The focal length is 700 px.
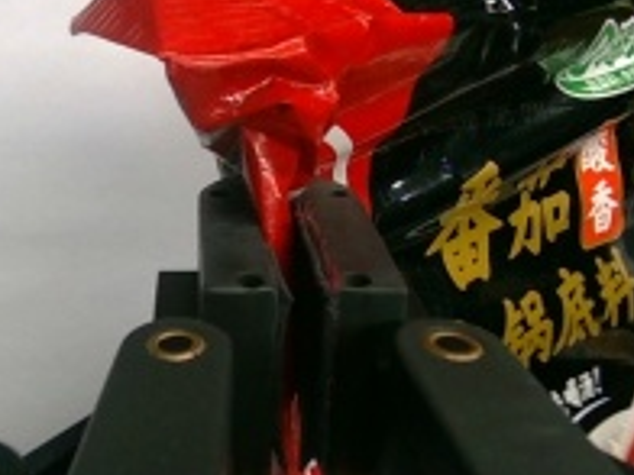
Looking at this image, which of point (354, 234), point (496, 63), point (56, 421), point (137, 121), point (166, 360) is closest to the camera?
point (166, 360)

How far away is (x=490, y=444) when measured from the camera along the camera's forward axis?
0.204ft

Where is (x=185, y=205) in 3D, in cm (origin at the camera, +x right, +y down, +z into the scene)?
(-4.4, -1.1, 23.2)

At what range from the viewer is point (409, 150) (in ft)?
0.414

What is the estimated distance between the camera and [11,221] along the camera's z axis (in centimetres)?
19.8

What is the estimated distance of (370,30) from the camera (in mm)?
100

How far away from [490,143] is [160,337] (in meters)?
0.086

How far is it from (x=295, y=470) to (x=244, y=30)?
5.9 centimetres

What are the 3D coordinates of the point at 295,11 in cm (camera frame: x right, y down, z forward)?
(-0.3, -3.2, 9.7)

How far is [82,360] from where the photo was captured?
0.191m

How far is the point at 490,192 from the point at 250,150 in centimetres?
6.3

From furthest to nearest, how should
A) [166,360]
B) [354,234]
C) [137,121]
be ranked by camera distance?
[137,121] > [354,234] > [166,360]

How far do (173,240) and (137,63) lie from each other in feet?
0.241

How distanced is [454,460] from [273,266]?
0.032 meters

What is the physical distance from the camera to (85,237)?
0.208 metres

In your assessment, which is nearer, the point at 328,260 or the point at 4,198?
the point at 328,260

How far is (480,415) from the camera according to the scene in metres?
0.066

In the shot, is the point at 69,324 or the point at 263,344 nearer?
the point at 263,344

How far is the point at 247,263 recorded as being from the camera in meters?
0.085

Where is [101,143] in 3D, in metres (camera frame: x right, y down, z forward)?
(-0.072, -0.031, 0.226)

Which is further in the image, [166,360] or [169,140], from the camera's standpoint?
[169,140]

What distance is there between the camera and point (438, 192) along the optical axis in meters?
0.135
